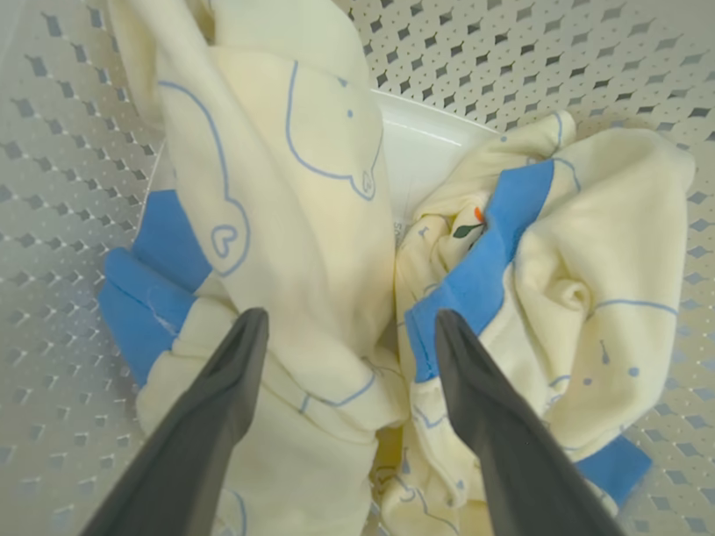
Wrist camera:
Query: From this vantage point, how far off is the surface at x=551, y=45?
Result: 15.9 centimetres
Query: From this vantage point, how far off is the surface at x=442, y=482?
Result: 15.7 centimetres
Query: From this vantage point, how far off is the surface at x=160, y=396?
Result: 15.6 centimetres
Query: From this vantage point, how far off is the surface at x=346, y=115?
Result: 16.1 centimetres
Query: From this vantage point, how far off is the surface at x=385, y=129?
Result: 21.0 centimetres
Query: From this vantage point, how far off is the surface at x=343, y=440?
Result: 14.8 centimetres
